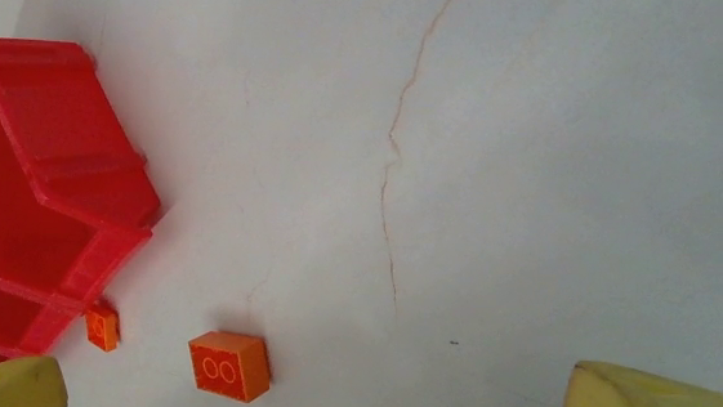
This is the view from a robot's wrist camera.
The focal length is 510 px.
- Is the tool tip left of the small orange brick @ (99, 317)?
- no
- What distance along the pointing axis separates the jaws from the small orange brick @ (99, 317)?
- Estimated 10.0in.
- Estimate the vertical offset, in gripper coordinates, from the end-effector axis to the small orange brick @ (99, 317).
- Move 7.7in down.
